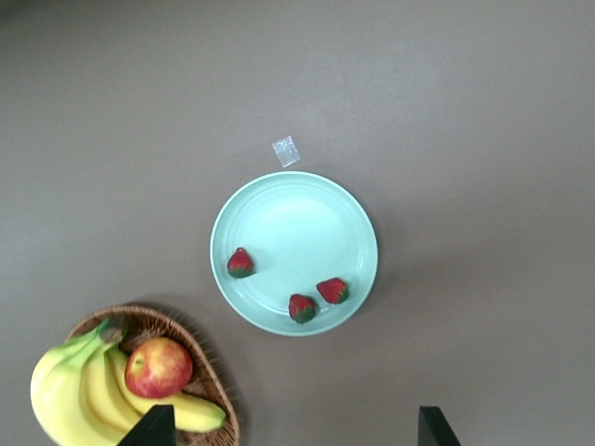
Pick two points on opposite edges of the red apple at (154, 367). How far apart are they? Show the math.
True size ≈ 7.9 cm
Endpoints: (125, 367), (192, 367)
Size in the image = 192 − 125 = 67 px
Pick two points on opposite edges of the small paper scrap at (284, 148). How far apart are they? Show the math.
True size ≈ 3.1 cm
Endpoints: (280, 139), (292, 164)
Size in the image = √((292 − 280)² + (164 − 139)²) = 28 px
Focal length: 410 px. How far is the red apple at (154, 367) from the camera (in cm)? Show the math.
Depth = focal length × true size / size in the image = 410 × 7.9 / 67 = 48.3 cm
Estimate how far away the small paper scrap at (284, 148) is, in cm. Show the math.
Depth = focal length × true size / size in the image = 410 × 3.1 / 28 = 45.4 cm
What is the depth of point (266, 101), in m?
0.467
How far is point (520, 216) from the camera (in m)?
0.473
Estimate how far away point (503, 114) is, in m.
0.450
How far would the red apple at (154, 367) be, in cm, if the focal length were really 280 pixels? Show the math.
Depth = focal length × true size / size in the image = 280 × 7.9 / 67 = 33.0 cm
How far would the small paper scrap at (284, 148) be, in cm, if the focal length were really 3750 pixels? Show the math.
Depth = focal length × true size / size in the image = 3750 × 3.1 / 28 = 415.2 cm
